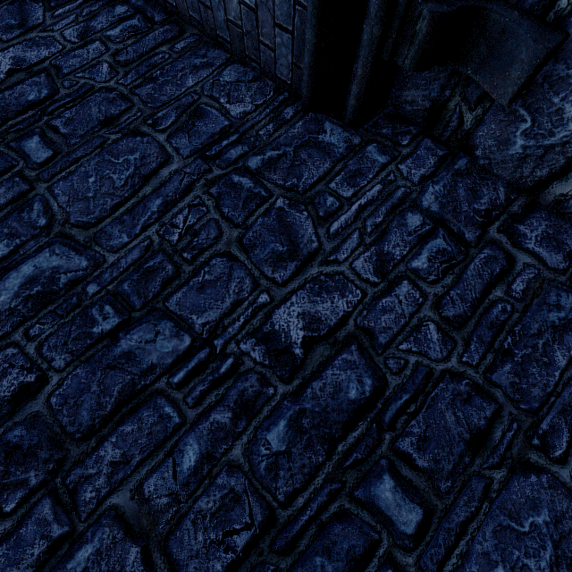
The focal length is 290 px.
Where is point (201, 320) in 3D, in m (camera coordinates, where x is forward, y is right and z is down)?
(1.88, -0.55, 0.23)

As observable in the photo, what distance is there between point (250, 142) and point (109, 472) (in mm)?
2445

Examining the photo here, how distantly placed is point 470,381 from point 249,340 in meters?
1.40

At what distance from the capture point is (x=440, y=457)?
164cm

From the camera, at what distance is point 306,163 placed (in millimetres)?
2289

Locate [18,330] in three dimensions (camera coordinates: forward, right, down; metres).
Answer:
(1.84, -1.72, 0.29)

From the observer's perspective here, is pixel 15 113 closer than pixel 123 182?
No

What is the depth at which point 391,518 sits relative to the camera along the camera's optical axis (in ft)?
5.07

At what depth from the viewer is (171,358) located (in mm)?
1797

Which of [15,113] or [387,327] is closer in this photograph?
[387,327]

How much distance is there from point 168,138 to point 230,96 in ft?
2.19

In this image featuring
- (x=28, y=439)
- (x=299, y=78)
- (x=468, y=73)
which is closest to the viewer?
(x=28, y=439)

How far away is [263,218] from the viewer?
6.97 ft

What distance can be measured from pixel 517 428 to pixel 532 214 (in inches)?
60.8

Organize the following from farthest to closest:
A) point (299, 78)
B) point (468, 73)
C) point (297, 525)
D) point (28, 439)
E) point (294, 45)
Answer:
1. point (299, 78)
2. point (294, 45)
3. point (468, 73)
4. point (28, 439)
5. point (297, 525)

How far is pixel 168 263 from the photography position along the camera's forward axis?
2.00m

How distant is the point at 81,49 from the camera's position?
2678 mm

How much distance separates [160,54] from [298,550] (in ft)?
12.9

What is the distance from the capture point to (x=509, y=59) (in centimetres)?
161

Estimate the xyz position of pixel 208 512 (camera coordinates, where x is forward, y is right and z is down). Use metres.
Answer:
(1.54, -0.42, 1.22)

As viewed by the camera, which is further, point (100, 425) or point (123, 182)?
point (123, 182)

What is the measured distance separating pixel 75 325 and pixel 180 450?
3.44 feet

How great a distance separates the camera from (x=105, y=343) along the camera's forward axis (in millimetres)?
1822
